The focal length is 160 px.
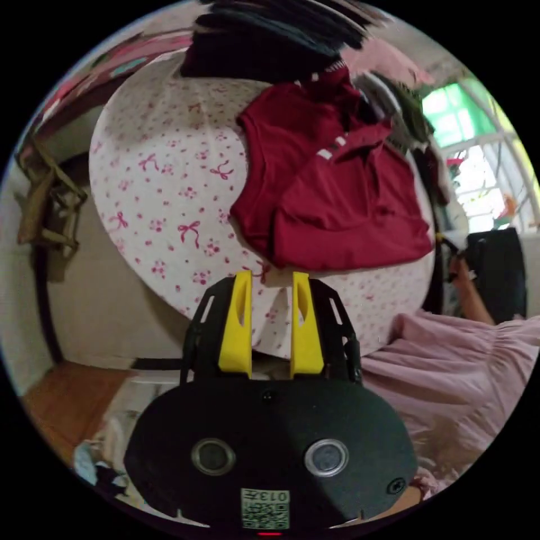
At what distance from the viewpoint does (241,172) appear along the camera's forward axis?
0.604 ft

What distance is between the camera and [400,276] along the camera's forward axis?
1.087 ft

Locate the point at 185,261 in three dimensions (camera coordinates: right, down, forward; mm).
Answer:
(-95, -13, 160)

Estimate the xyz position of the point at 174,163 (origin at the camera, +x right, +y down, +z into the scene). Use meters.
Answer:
(-0.124, -0.139, 0.149)

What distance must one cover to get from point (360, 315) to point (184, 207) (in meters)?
0.325

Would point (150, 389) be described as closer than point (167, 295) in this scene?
No

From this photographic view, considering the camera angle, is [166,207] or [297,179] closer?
[166,207]

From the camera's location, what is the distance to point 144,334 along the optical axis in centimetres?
74.2

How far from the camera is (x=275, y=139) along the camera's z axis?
0.191 metres

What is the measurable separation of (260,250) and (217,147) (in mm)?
159

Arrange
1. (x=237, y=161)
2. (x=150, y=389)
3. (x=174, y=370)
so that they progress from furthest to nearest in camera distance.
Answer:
(x=174, y=370) > (x=150, y=389) > (x=237, y=161)

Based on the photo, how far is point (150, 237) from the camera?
0.143 m

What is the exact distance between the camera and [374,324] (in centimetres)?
28.1

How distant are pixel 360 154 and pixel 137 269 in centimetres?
44.0

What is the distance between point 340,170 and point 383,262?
0.643 feet

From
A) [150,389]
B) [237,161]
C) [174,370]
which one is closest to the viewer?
[237,161]

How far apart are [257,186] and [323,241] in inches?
4.59

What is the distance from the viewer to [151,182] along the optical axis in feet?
0.456

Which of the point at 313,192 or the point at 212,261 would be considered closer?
the point at 212,261

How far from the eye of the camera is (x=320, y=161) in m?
0.217

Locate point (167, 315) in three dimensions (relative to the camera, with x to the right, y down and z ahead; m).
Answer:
(-0.621, 0.247, 0.807)

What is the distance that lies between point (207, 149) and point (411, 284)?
1.902 feet

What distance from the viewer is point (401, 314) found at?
1.085 feet
